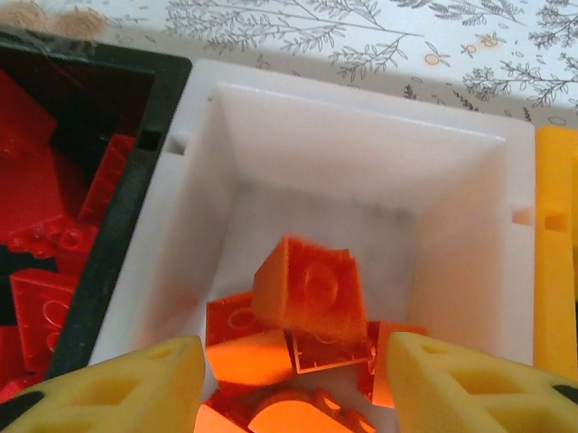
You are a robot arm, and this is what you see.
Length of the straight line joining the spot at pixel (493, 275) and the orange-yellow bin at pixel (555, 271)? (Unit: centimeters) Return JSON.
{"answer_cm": 1.6}
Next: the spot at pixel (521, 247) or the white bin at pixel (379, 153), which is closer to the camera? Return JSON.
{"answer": "spot at pixel (521, 247)"}
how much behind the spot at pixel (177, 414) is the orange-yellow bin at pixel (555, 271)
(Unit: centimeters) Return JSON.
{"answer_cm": 2.9}
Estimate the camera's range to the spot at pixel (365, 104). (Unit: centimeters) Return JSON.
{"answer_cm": 12.0}
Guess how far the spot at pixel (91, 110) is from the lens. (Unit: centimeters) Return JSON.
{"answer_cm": 15.6}
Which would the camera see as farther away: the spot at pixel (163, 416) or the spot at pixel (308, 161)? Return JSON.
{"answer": "spot at pixel (308, 161)"}
